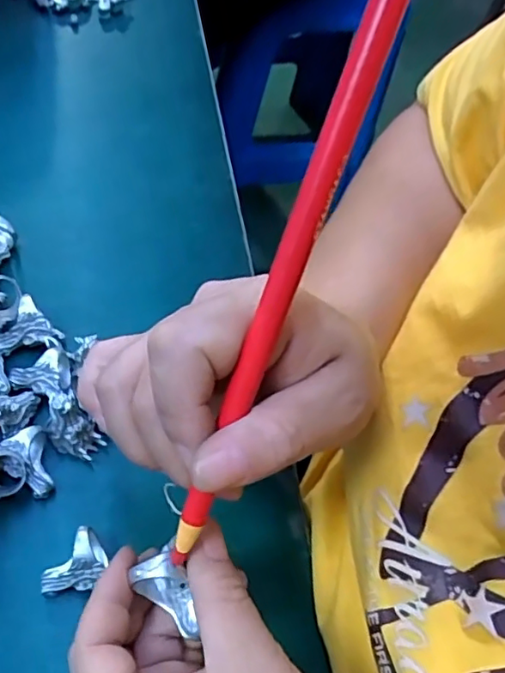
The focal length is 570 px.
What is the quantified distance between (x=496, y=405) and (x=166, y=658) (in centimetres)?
14.4

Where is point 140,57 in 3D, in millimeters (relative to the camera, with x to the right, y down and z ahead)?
(-98, -212, 488)

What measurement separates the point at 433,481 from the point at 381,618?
0.053 metres

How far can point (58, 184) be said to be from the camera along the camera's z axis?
412 mm

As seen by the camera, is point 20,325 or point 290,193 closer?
point 20,325

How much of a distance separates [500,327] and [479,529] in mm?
64

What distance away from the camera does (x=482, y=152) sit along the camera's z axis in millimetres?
287

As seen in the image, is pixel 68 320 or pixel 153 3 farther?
pixel 153 3

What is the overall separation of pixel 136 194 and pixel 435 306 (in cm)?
25.7

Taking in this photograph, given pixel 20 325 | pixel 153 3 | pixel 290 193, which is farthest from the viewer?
pixel 290 193

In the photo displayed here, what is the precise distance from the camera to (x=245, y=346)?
0.173 metres

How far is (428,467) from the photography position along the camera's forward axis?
0.706 ft

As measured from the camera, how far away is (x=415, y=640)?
194 mm

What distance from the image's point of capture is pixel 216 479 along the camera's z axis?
0.539 ft

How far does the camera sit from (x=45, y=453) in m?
0.295

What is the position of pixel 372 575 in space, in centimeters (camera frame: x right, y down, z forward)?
(4.2, 9.2, 21.6)

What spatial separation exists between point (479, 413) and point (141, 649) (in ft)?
0.478

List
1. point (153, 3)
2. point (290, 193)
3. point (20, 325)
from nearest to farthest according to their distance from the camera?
1. point (20, 325)
2. point (153, 3)
3. point (290, 193)

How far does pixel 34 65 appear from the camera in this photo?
0.458 m

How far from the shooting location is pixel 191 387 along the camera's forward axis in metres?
0.165

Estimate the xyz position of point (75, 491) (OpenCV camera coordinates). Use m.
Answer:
(-0.099, 0.088, 0.292)
